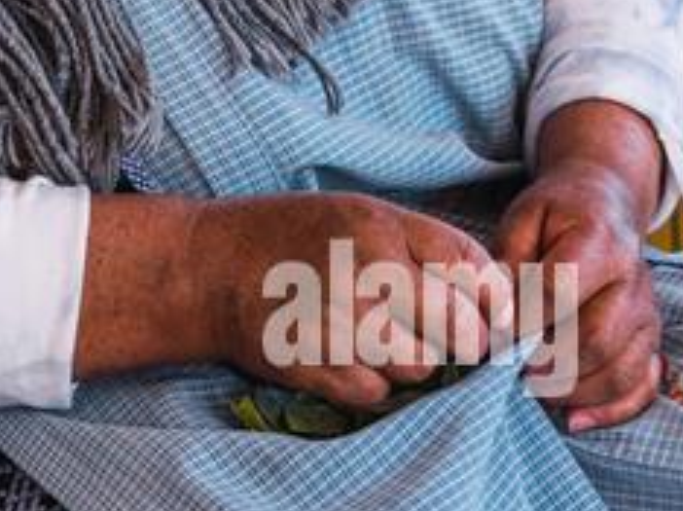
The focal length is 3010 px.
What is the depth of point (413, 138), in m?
1.55
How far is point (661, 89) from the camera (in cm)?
162.5
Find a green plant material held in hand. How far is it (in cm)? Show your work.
Position in the image: (322, 413)
Edges: (237, 419), (459, 381)
Span in the image = √((459 − 237)² + (419 − 381)²) = 225 px
Physical span ≈ 10.7 cm
Depth = focal length × physical span / span in the image = 3010 × 10.7 / 225 = 143.1 cm
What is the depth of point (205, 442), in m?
1.38
